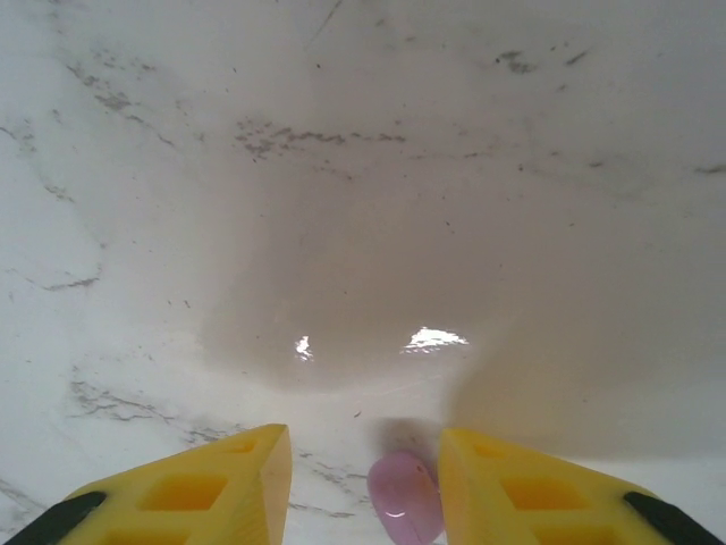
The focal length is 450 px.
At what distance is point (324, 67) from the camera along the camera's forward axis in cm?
7.2

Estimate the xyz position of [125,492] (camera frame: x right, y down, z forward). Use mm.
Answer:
(-34, 31, 64)

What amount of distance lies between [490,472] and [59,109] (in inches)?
4.10

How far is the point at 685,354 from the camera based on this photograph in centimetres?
7.6

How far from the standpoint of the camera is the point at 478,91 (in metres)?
0.067

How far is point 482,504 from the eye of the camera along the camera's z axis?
0.063 m

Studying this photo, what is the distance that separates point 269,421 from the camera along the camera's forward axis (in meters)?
0.111

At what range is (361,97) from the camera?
72 millimetres

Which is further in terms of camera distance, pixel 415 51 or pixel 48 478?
pixel 48 478

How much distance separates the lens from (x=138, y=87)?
0.268 ft

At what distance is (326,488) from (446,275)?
0.070 m

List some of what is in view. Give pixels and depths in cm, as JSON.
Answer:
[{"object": "tiny glossy pink earbud", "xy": [404, 500], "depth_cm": 9.6}]

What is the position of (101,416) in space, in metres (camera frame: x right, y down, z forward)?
(-0.076, 0.041, 0.129)

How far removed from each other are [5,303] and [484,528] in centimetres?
12.9

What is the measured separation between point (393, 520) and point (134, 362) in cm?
7.5

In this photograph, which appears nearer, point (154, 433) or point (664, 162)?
point (664, 162)

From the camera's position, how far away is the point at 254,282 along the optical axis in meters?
0.094

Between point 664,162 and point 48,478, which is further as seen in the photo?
point 48,478
